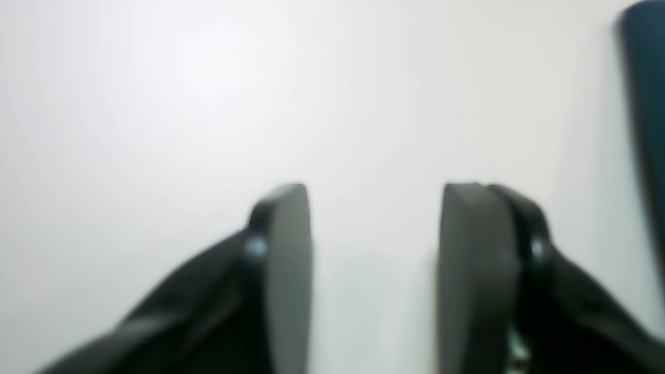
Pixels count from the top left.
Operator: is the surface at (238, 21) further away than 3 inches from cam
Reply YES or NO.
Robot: YES
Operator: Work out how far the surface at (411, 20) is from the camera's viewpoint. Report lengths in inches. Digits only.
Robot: 5.9
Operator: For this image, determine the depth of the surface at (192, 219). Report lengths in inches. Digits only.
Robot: 5.1
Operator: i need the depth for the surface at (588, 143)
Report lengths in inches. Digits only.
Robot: 5.6
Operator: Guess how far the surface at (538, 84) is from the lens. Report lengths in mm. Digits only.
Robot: 148
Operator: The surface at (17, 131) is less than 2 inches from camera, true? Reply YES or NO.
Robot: NO
